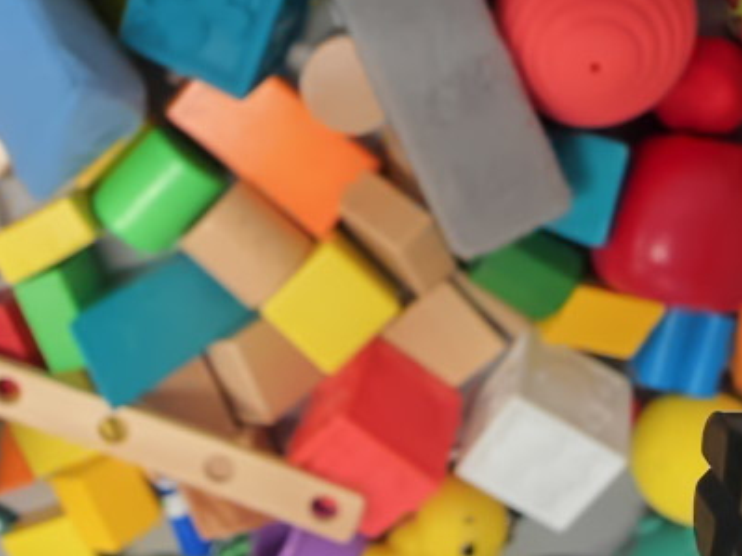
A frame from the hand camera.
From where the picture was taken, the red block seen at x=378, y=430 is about 406 mm away.
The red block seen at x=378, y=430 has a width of 70 mm.
